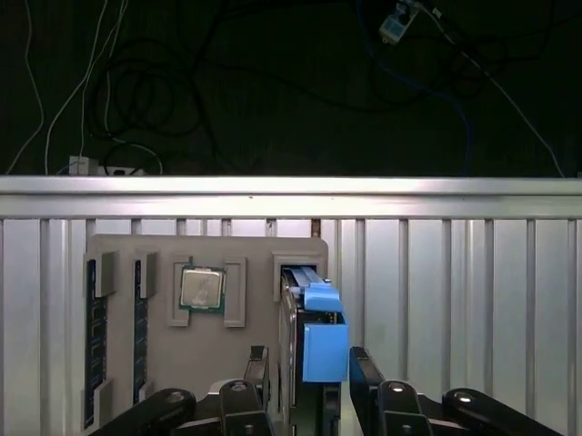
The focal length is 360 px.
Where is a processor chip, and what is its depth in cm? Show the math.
Pixel: (203, 283)
Opposite edges: (200, 309), (204, 267)
Span in the image = √((204 - 200)² + (309 - 267)²) = 42 px
True span ≈ 3.6 cm
Depth = focal length × true span / span in the image = 360 × 3.6 / 42 = 30.9 cm
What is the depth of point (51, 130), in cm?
114.5
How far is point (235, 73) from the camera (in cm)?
114.8
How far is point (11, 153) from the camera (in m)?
1.141
